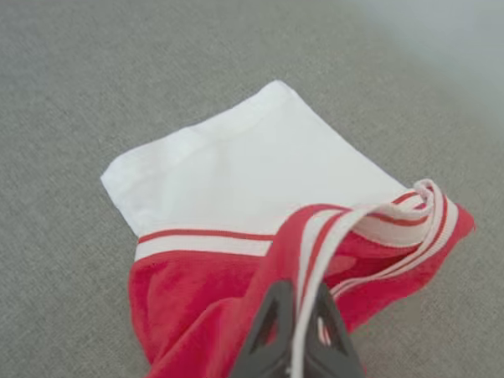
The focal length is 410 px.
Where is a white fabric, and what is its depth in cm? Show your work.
Position in the image: (259, 163)
Endpoints: (113, 200), (342, 138)
Size in pixels = √((342 − 113)² + (200 − 138)²) = 237 px
Physical size ≈ 13.4 cm
Depth = focal length × physical size / size in pixels = 410 × 13.4 / 237 = 23.2 cm
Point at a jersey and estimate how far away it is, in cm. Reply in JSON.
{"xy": [255, 204], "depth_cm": 21.8}
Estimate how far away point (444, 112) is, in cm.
29.8
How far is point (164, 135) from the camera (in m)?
0.23
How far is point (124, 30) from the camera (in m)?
0.26
